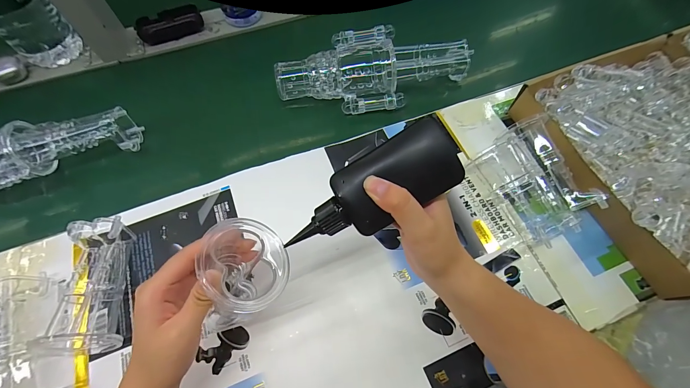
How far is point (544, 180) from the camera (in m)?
0.355
